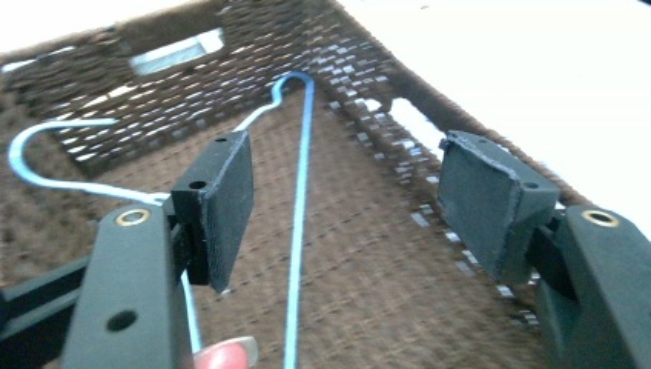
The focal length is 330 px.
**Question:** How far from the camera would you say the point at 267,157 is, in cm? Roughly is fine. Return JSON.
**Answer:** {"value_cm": 33}

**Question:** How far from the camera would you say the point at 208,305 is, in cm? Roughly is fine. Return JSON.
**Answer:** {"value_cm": 25}

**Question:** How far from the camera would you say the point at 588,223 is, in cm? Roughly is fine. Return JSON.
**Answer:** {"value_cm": 7}

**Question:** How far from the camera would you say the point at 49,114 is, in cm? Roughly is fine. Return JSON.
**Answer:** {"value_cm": 27}

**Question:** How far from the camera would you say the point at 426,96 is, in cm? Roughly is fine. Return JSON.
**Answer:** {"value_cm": 23}

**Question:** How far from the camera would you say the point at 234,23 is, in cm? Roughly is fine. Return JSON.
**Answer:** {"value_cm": 30}

